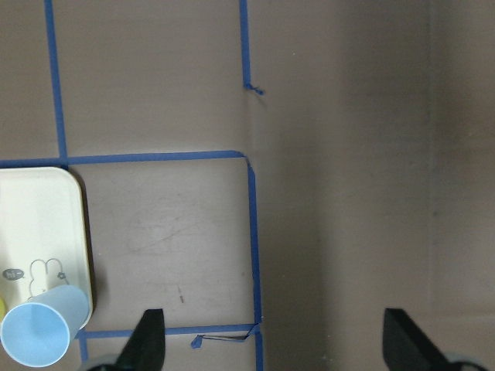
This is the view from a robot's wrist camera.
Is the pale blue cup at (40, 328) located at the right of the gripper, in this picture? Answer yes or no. no
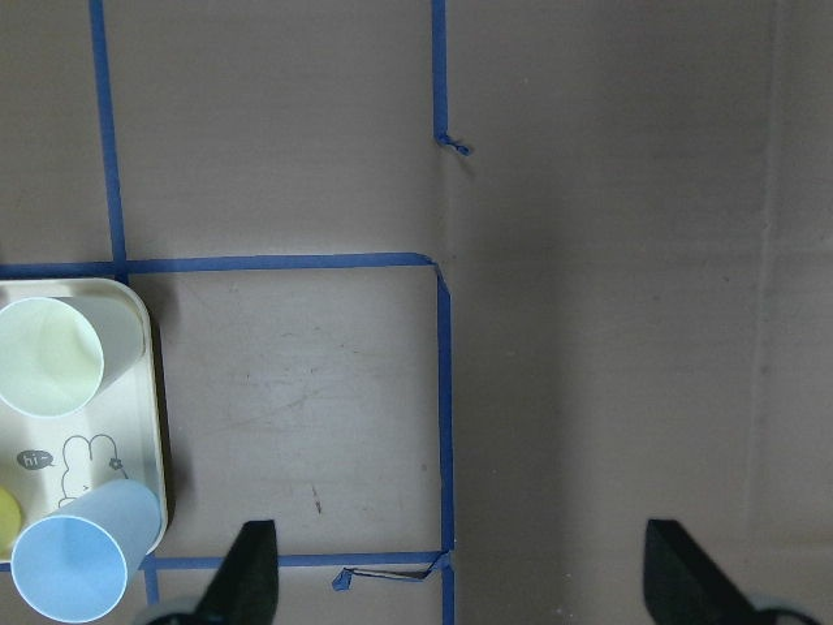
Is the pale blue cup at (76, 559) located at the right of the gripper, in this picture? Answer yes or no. no
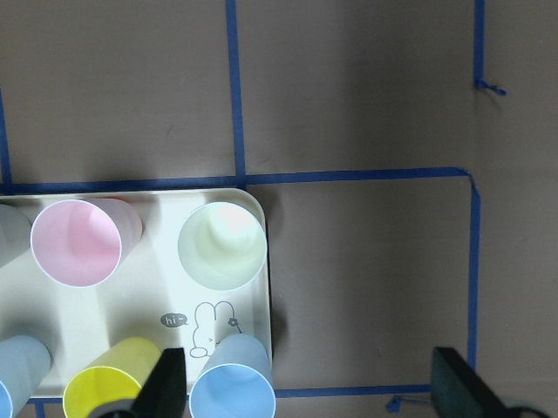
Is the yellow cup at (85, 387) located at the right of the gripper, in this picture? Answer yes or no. no
